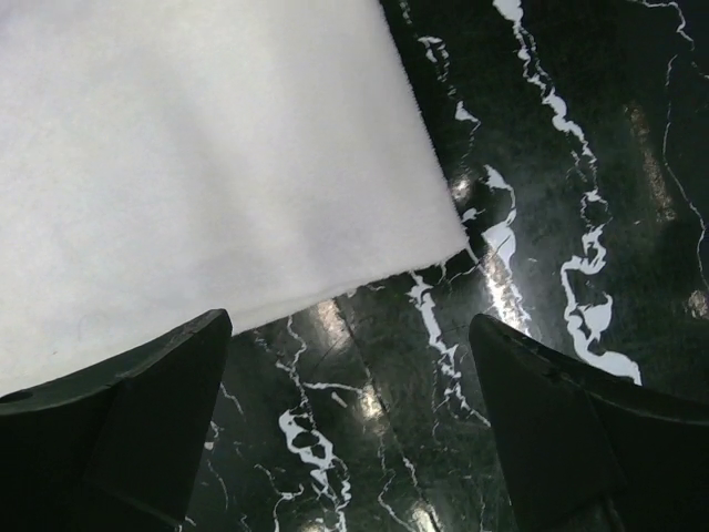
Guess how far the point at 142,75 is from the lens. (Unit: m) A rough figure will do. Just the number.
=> 0.21
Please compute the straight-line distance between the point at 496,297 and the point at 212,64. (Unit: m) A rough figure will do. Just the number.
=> 0.18
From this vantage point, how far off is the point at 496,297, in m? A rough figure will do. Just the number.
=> 0.22
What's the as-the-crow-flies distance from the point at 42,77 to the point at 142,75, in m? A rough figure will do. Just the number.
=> 0.06
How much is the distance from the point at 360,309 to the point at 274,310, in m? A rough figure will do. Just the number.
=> 0.05
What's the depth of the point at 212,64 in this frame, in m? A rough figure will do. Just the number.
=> 0.20
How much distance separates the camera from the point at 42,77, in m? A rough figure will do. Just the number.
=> 0.22
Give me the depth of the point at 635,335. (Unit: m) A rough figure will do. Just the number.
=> 0.21
